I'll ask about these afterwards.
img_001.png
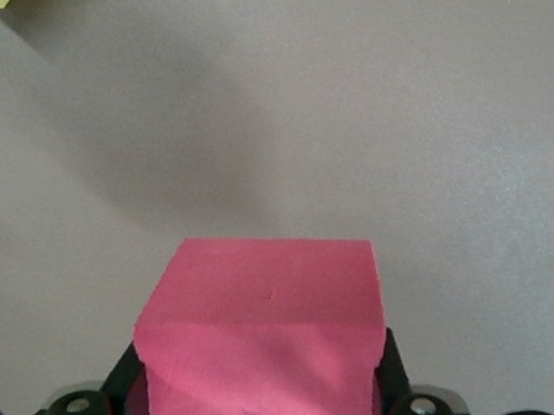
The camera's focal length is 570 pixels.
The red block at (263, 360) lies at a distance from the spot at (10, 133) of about 0.209 metres.
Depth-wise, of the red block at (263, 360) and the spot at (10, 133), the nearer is the red block at (263, 360).
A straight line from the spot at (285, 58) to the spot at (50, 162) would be 0.129 metres long.
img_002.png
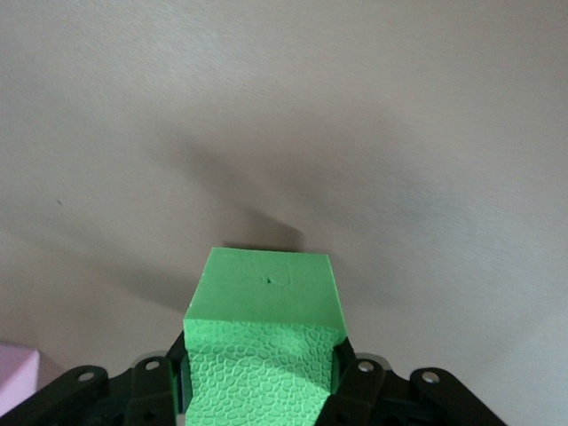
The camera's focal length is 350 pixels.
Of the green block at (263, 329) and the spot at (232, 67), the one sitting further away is the spot at (232, 67).
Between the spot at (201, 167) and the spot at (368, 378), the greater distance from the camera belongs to the spot at (201, 167).
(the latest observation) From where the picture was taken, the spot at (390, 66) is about 0.173 metres away.
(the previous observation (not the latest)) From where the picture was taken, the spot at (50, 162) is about 0.288 metres away.
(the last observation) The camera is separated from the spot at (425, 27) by 0.168 metres.
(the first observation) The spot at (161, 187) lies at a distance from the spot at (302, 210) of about 0.072 metres.
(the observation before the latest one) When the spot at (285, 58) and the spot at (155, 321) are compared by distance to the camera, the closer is the spot at (155, 321).
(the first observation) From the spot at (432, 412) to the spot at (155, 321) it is 0.067 metres.
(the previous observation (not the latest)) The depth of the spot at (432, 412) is 0.115 metres.
